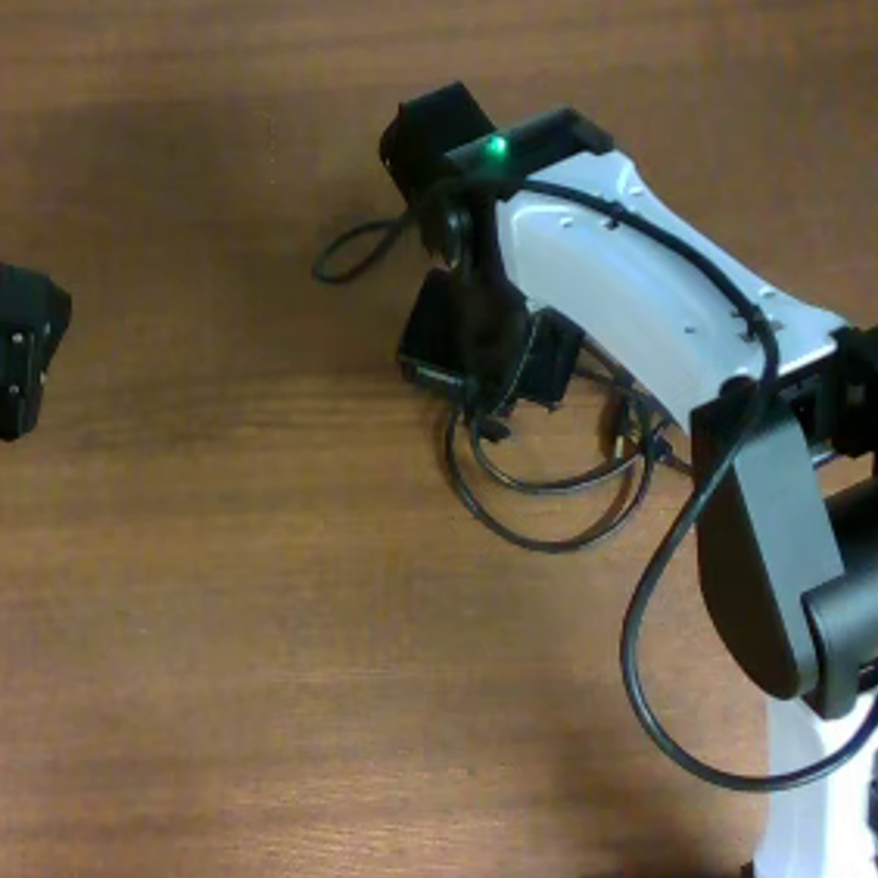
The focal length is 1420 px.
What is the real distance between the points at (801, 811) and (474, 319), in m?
0.30
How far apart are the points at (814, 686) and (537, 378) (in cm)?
33.0
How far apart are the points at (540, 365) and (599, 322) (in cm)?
20.7
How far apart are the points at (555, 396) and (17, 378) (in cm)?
37.6
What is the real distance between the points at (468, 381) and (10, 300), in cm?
35.3
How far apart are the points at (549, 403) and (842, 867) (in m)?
0.30
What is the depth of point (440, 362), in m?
0.83
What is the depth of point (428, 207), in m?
0.69
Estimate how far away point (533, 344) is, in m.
0.80
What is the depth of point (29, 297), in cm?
54.2
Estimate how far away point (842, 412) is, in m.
0.54
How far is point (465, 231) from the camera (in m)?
0.68
